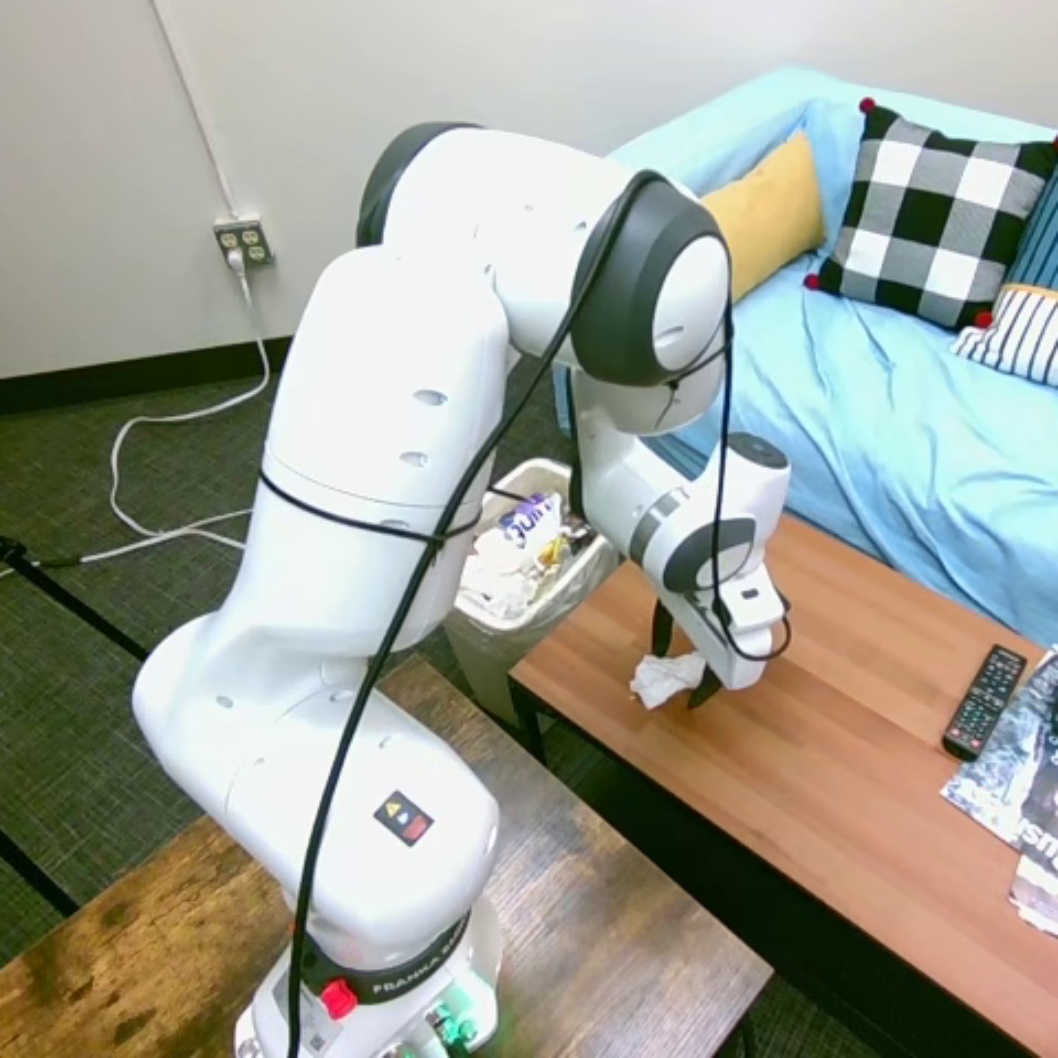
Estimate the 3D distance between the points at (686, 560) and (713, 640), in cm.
18.4
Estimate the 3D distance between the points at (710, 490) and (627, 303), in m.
0.407
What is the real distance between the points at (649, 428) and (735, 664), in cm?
35.1
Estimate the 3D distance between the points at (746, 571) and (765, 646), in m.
0.083
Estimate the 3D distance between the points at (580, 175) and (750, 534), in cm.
44.5
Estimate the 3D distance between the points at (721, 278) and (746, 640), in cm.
52.3
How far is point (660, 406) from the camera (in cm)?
61.5
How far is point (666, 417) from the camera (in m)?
0.626
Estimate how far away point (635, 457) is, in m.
0.838
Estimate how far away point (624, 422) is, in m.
0.654
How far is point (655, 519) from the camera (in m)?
0.799
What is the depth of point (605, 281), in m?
0.416
